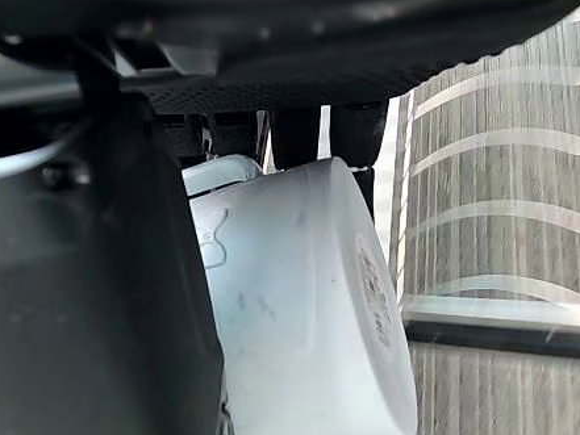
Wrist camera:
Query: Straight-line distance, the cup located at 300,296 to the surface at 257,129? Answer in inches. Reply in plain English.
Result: approx 2.5 inches
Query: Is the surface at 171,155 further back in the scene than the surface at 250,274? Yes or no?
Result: No.
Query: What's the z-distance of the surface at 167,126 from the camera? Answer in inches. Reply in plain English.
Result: 5.0 inches.
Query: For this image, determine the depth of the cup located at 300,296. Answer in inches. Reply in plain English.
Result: 3.8 inches, roughly.
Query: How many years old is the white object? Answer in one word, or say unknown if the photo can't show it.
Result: Unknown
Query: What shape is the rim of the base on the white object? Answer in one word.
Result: Round
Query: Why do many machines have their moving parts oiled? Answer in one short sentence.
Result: Oil reduces friction and wear between the moving parts.
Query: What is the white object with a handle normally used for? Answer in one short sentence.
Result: It is normally used for holding drinks.
